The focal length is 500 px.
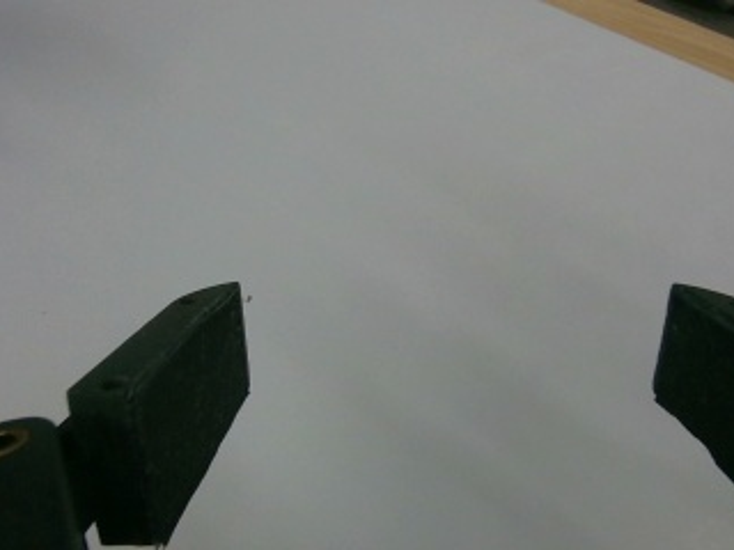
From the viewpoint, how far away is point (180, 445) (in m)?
0.08

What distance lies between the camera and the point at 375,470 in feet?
0.56

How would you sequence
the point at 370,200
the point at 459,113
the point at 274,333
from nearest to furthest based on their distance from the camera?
the point at 274,333
the point at 370,200
the point at 459,113

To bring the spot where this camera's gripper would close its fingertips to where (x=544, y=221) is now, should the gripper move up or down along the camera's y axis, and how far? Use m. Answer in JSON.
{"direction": "up", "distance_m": 0.032}

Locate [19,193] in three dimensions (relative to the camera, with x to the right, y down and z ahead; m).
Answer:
(-0.158, -0.037, 0.239)

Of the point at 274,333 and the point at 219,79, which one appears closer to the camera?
the point at 274,333

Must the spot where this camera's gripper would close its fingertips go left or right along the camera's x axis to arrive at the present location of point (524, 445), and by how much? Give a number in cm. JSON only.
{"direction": "right", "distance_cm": 3.8}

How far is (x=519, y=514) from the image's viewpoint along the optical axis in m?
0.16

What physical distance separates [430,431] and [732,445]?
0.11 meters

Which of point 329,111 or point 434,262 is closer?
point 434,262

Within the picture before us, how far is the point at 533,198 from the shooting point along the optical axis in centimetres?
23.4

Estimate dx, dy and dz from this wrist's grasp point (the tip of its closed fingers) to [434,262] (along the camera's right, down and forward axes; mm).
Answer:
(12, -12, 104)

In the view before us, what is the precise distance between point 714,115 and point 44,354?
13.59 inches

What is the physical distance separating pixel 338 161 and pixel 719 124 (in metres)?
0.21

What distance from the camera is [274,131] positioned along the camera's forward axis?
260mm

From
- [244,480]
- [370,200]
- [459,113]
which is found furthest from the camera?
[459,113]

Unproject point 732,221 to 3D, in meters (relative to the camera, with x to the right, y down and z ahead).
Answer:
(0.176, -0.026, 0.225)

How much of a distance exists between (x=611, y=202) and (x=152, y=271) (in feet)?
0.69

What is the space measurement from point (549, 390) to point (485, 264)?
60mm

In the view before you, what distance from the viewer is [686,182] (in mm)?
239

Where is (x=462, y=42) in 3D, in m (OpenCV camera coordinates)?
(0.059, -0.143, 0.301)

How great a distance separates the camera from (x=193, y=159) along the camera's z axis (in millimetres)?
250

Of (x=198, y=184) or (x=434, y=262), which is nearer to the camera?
(x=434, y=262)

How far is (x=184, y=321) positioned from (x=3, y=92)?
27.5cm

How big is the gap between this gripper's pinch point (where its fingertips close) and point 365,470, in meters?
0.09

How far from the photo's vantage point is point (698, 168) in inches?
9.59

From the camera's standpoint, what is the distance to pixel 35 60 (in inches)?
11.52
